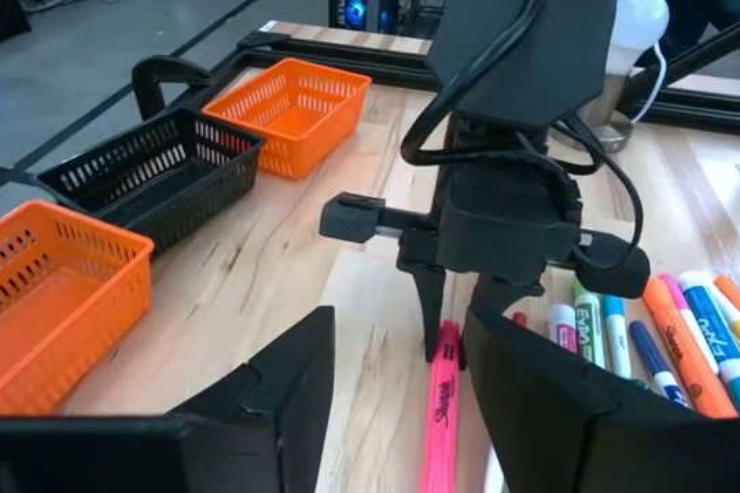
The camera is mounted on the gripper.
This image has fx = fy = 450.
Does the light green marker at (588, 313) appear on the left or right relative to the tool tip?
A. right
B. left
A
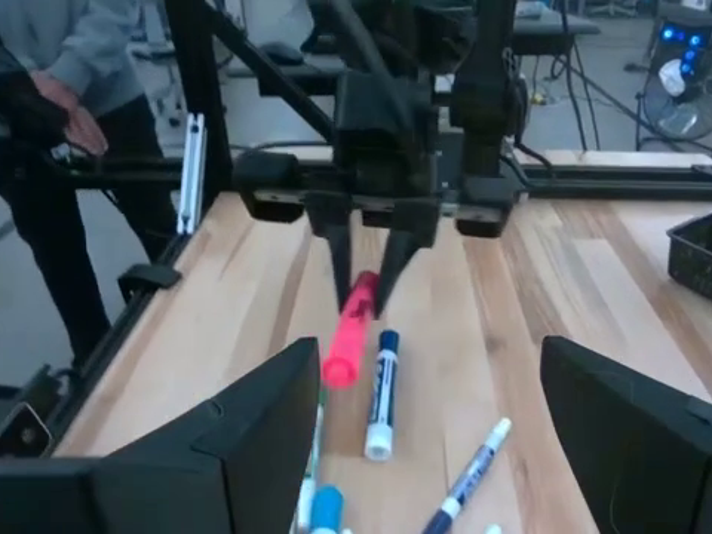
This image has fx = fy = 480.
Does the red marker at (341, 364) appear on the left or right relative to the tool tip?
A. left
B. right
A
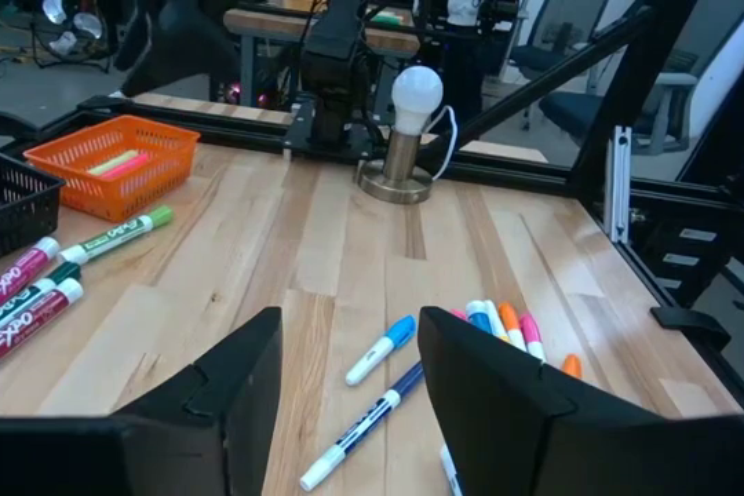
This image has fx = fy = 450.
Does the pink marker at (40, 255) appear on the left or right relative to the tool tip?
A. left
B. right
A
